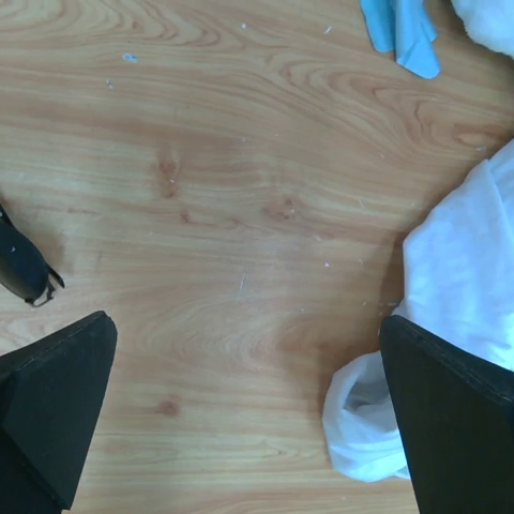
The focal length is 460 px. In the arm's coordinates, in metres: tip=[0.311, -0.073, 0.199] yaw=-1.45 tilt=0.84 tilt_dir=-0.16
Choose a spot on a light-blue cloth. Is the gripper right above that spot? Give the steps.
Light-blue cloth: at (398, 24)
Where the gripper would land: (173, 266)
Gap right in the image ≈ 0.160 m
Gap up in the image ≈ 0.179 m
Image right, in the arm's axes = (cos(yaw), sin(yaw)) = (cos(-1.45), sin(-1.45)) = (0.121, -0.993)
Image up, in the arm's axes = (-sin(yaw), cos(yaw)) = (0.993, 0.121)
Move = gap right × image right + gap up × image up = 0.160 × (0.121, -0.993) + 0.179 × (0.993, 0.121) = (0.197, -0.137) m
Target = tip + move = (0.311, -0.073) + (0.197, -0.137) = (0.508, -0.210) m
Distance to move = √(0.197² + (-0.137)²) = 0.240 m
Lined up (within 0.02 m)? 0.240 ≥ 0.02, so no
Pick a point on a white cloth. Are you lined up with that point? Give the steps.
White cloth: at (505, 251)
Where the gripper would land: (173, 266)
Gap right in the image ≈ 0.226 m
Gap up in the image ≈ 0.016 m
Image right, in the arm's axes = (cos(yaw), sin(yaw)) = (cos(-1.45), sin(-1.45)) = (0.121, -0.993)
Image up, in the arm's axes = (-sin(yaw), cos(yaw)) = (0.993, 0.121)
Move = gap right × image right + gap up × image up = 0.226 × (0.121, -0.993) + 0.016 × (0.993, 0.121) = (0.043, -0.222) m
Target = tip + move = (0.311, -0.073) + (0.043, -0.222) = (0.354, -0.295) m
Distance to move = √(0.043² + (-0.222)²) = 0.226 m
Lined up (within 0.02 m)? 0.226 ≥ 0.02, so no
